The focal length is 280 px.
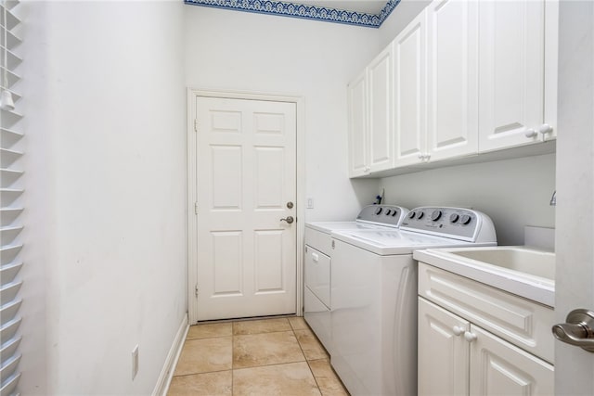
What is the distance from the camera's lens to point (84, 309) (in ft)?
2.66

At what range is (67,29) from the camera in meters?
0.73

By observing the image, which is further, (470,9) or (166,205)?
(166,205)

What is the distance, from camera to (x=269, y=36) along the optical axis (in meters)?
2.62

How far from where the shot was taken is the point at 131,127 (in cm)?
116

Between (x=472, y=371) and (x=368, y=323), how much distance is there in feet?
1.56

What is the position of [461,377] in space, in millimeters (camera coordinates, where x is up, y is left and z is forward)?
(-633, -579, 988)

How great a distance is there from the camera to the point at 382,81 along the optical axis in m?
2.06

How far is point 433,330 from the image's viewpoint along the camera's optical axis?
113 cm

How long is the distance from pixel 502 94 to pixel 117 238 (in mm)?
1610

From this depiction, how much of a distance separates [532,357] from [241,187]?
220 centimetres

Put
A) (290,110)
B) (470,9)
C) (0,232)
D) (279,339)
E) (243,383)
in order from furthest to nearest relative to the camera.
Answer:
(290,110), (279,339), (243,383), (470,9), (0,232)

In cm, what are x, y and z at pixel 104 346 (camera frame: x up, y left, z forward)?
(-48, 63, 92)

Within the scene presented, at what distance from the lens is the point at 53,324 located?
0.68 metres

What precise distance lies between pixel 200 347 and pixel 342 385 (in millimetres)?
1080

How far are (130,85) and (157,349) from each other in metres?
1.32

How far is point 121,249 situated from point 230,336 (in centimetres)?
154

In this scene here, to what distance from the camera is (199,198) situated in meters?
2.49

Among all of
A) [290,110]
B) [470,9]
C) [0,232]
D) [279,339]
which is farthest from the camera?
[290,110]

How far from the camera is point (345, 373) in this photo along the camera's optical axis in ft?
5.26

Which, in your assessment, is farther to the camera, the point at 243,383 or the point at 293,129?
the point at 293,129

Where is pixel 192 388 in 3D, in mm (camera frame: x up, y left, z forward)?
(-1122, 616, 1657)

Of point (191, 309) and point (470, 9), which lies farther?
point (191, 309)
